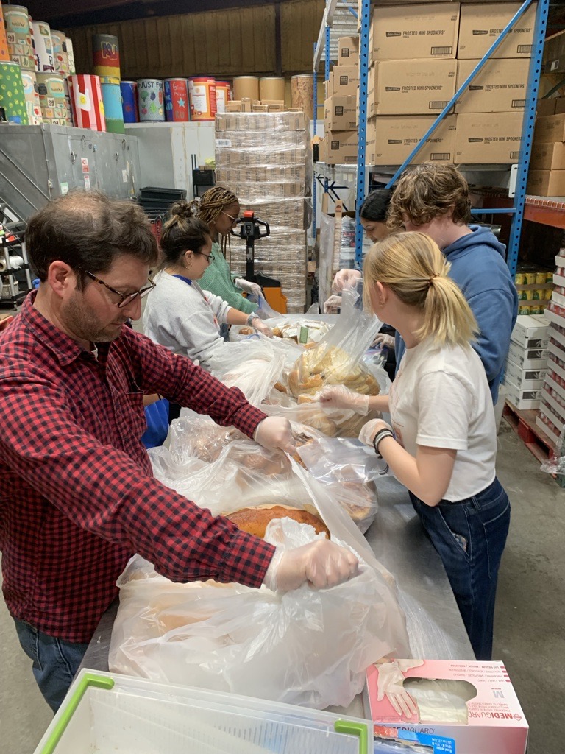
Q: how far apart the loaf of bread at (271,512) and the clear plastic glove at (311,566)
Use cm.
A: About 39.8 centimetres
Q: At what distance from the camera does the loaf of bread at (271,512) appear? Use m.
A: About 1.559 metres
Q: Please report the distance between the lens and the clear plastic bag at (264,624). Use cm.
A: About 122.8 centimetres
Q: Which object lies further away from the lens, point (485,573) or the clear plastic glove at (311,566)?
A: Point (485,573)
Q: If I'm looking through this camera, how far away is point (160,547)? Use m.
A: About 1.151 metres
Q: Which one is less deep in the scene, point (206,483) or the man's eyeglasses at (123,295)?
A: The man's eyeglasses at (123,295)
